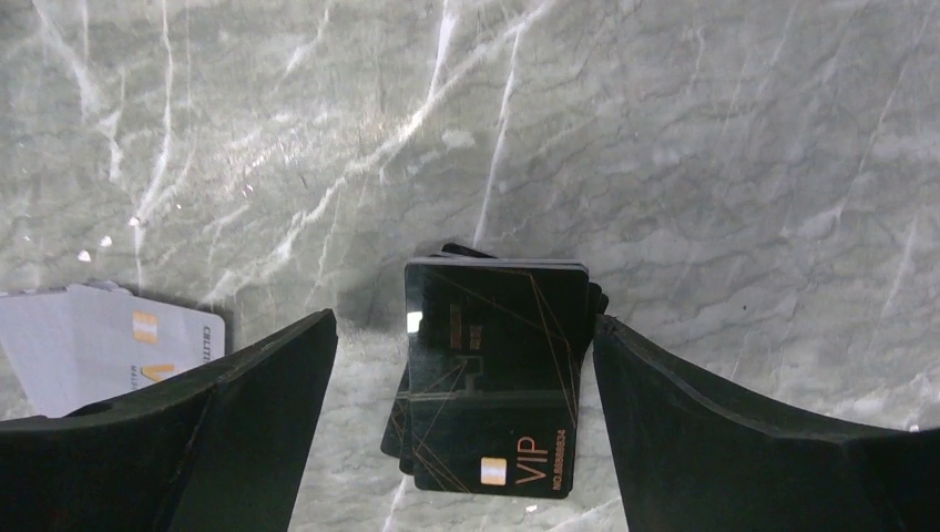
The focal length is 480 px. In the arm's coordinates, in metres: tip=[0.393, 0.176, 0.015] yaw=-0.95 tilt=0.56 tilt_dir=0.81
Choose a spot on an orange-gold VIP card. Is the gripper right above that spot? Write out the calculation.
Orange-gold VIP card: at (498, 310)
Spot straight below the gripper: (460, 324)
Offset right in the image: about 0.013 m
Offset up in the image: about 0.006 m
Image right, in the arm's axes = (cos(yaw), sin(yaw)) = (cos(-0.95), sin(-0.95)) = (0.582, -0.813)
Image up, in the arm's axes = (-sin(yaw), cos(yaw)) = (0.813, 0.582)
Move = offset right * image right + offset up * image up = 0.013 * (0.582, -0.813) + 0.006 * (0.813, 0.582) = (0.012, -0.007) m
Goal = tip + move = (0.393, 0.176) + (0.012, -0.007) = (0.405, 0.169) m
Distance to move = sqrt(0.012^2 + (-0.007)^2) = 0.014 m
Lined up (within 0.02 m)? 0.014 < 0.02, so yes
